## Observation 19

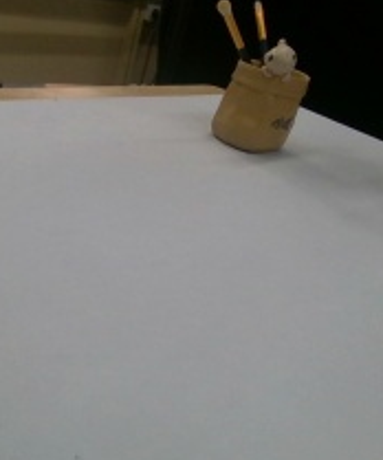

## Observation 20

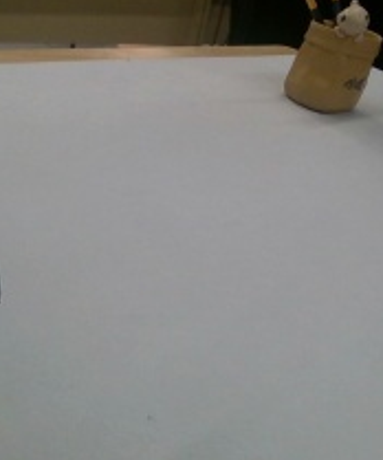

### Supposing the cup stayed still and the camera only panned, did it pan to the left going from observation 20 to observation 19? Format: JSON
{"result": "no"}

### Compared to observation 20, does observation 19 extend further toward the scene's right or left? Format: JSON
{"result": "right"}

